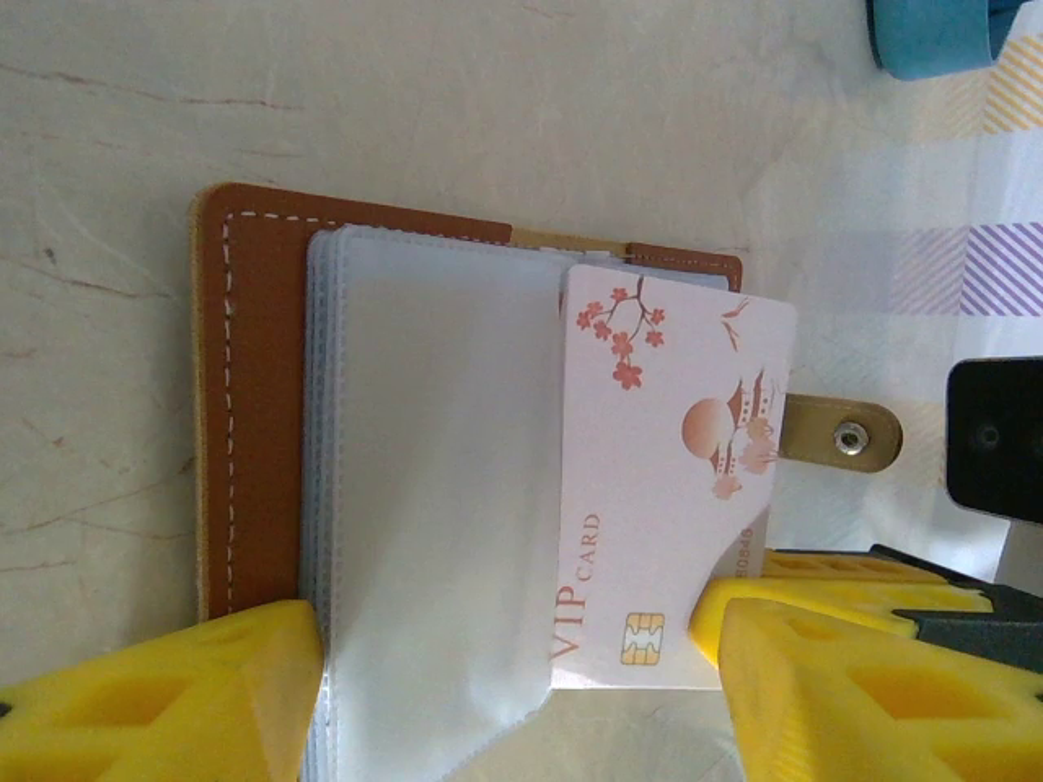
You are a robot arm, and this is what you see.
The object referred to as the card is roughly 9 cm long.
